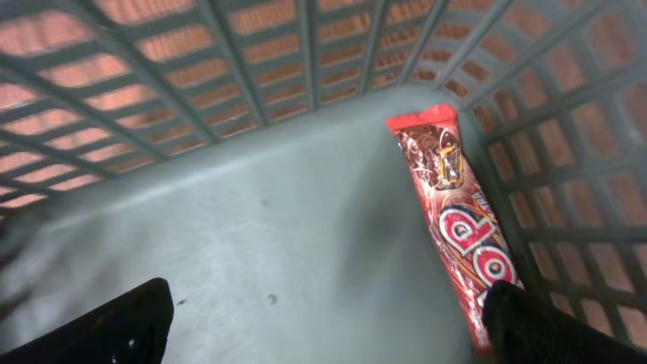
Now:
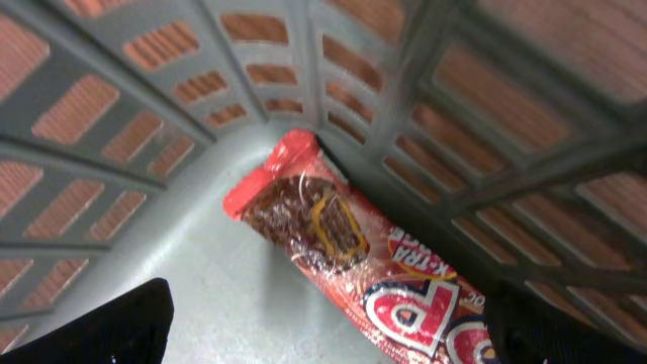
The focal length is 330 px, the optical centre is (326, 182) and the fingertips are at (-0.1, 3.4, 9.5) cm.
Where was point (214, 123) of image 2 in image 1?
[414, 76]
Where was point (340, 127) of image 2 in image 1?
[479, 116]
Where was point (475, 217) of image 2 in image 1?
[531, 193]
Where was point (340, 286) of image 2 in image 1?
[433, 196]
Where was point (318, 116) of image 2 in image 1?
[470, 104]
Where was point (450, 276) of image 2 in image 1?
[494, 220]
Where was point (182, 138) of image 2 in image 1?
[396, 73]
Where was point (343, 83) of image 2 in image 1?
[512, 95]
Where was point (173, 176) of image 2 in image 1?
[372, 91]
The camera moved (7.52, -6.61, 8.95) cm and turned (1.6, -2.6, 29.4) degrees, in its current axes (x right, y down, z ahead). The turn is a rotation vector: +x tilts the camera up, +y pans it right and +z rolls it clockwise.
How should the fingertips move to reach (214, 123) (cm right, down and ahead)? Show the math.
In image 1: (414, 76)
Lens distortion: small
With the camera's turn undone = (414, 76) rotated by (-1.6, 2.6, -29.4) degrees = (367, 52)
Shift in x = 367 - 214 = 153 px
Pixels from centre = 367 - 326 = 41 px
Depth = (focal length * move right - pixels from centre * move ahead) / shift = (330 * 7.52 - 41 * 8.95) / 153 = (2481.6 - 366.95) / 153 = 2114.65 / 153 = 13.8 cm
Right of the camera = (x - centre x) * depth / focal length = (214 - 326) * 13.8 / 330 = -4.7 cm
Down from the camera = (y - centre y) * depth / focal length = (123 - 182) * 13.8 / 330 = -2.5 cm
From the fingertips = (right, down, depth) - fingertips = (-4.7, -2.5, 13.8) - (-0.1, 3.4, 9.5) = (-4.6, -5.9, 4.3) cm
Is that point where the fingertips would close? no
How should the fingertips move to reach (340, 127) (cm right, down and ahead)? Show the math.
In image 1: (479, 116)
Lens distortion: small
With the camera's turn undone = (479, 116) rotated by (-1.6, 2.6, -29.4) degrees = (445, 53)
Shift in x = 445 - 340 = 105 px
Pixels from centre = 445 - 326 = 119 px
Depth = (focal length * move right - pixels from centre * move ahead) / shift = (330 * 7.52 - 119 * 8.95) / 105 = (2481.6 - 1065.05) / 105 = 1416.55 / 105 = 13.5 cm
Right of the camera = (x - centre x) * depth / focal length = (340 - 326) * 13.5 / 330 = 0.6 cm
Down from the camera = (y - centre y) * depth / focal length = (127 - 182) * 13.5 / 330 = -2.2 cm
From the fingertips = (right, down, depth) - fingertips = (0.6, -2.2, 13.5) - (-0.1, 3.4, 9.5) = (0.7, -5.6, 4.0) cm
Is that point where the fingertips would close? no
